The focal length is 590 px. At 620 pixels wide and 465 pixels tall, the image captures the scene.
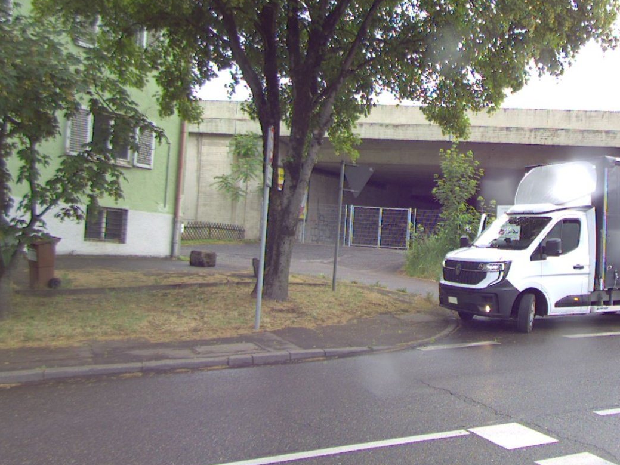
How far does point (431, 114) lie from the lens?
15.0 m

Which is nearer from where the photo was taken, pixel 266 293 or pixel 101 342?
pixel 101 342

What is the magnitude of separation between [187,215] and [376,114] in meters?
11.8

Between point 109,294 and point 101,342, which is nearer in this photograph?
point 101,342

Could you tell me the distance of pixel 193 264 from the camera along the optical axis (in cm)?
1608

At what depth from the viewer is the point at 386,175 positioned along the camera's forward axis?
41.3 m

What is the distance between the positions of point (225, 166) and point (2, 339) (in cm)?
2554

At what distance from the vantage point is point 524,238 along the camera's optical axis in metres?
10.2

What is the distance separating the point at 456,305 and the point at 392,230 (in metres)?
35.5

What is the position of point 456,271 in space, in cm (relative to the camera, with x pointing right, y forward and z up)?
(273, 1065, -70)

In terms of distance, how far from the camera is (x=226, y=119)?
33.1 metres

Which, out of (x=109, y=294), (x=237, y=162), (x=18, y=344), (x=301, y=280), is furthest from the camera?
(x=237, y=162)

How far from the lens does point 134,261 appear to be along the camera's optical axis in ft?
52.1

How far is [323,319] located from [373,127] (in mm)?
21868

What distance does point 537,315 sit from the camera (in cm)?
1171

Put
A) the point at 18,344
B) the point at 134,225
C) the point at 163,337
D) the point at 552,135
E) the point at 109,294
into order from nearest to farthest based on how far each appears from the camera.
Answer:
the point at 18,344, the point at 163,337, the point at 109,294, the point at 134,225, the point at 552,135

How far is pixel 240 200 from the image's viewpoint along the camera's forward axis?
33.1 metres

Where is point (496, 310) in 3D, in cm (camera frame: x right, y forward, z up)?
(329, 1001, -132)

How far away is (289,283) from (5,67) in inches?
281

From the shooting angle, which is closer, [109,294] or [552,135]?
[109,294]

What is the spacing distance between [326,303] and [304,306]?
1.58ft

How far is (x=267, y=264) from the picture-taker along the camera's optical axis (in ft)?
37.1

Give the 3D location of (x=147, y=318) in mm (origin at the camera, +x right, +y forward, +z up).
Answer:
(-2540, 9818, -1315)
